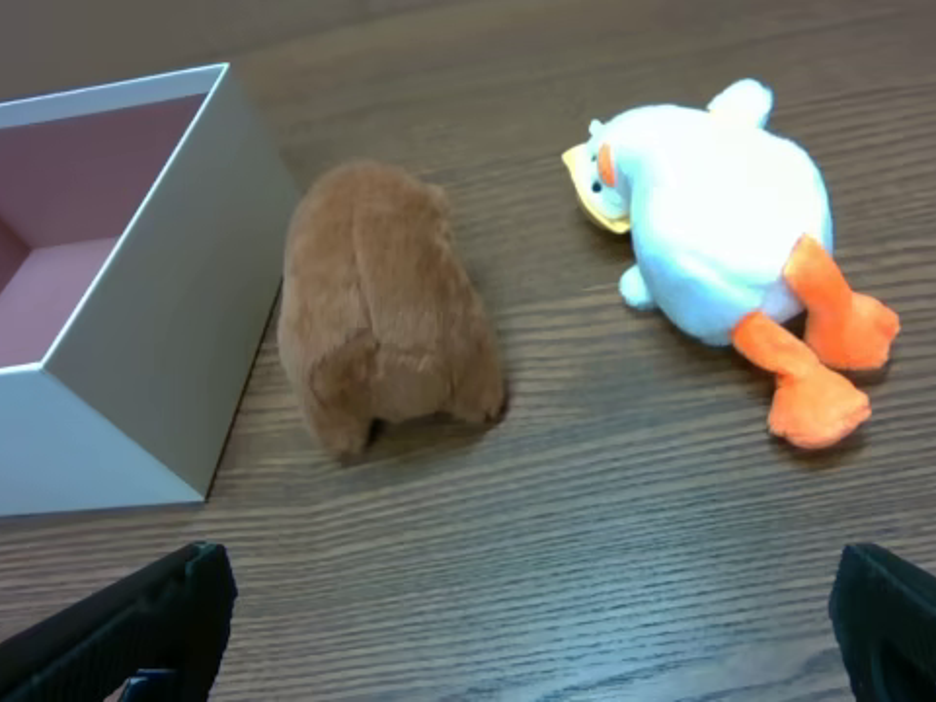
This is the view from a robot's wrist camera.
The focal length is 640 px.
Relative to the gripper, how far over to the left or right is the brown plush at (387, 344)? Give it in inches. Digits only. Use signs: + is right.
-1.8

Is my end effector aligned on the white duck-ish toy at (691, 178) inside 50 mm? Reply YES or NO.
NO

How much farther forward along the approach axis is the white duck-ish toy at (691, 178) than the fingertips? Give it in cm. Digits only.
16.6

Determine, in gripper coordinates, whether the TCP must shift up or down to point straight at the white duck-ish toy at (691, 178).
up

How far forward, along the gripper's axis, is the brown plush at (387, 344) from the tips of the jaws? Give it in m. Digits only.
0.122

